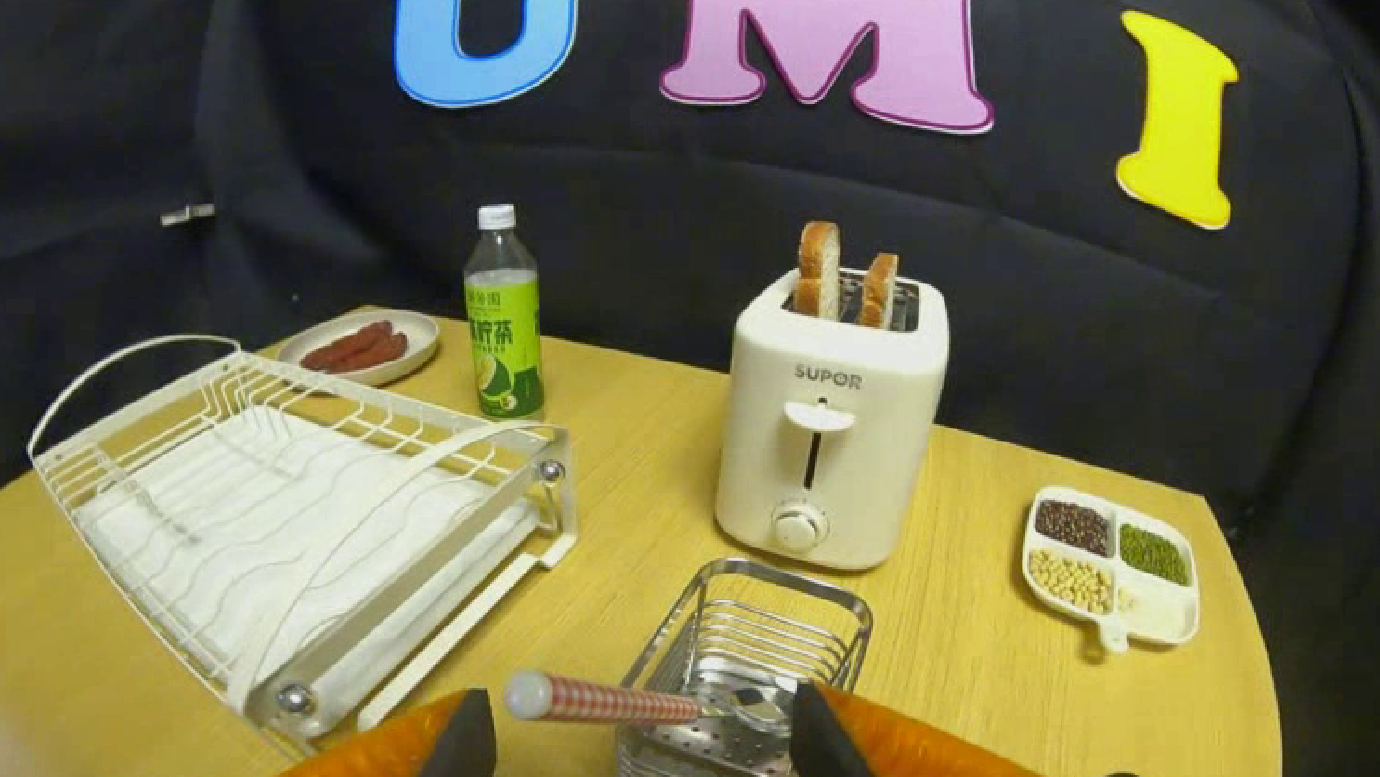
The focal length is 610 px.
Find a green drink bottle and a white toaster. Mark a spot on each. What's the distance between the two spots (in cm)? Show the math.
Green drink bottle: at (502, 272), depth: about 44.5 cm
White toaster: at (831, 380), depth: about 30.0 cm
Difference across the image: about 23.9 cm
Depth difference = 44.5 - 30.0 = 14.5 cm
Distance = sqrt(difference across the image^2 + depth difference^2) = sqrt(23.9^2 + 14.5^2) = 28.0 cm
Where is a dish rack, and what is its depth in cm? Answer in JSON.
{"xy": [311, 519], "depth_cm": 38.6}
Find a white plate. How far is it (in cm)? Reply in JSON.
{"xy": [411, 324], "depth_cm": 72.6}
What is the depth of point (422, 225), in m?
0.759
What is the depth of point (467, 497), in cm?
41.6
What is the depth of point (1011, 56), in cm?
38.9
